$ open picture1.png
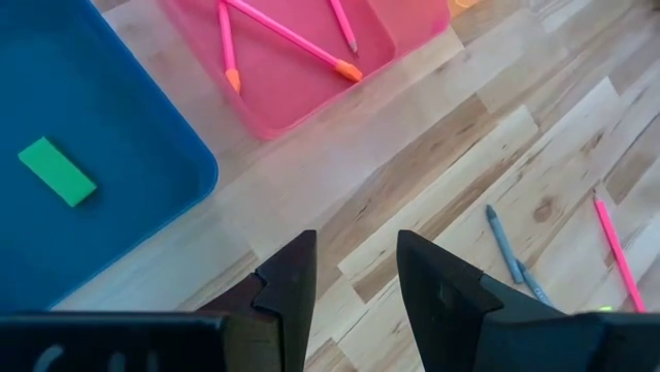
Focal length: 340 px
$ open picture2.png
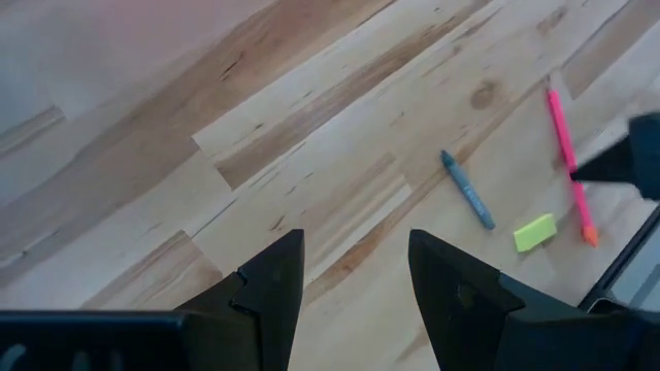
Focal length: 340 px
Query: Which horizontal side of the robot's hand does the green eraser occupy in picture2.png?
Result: right
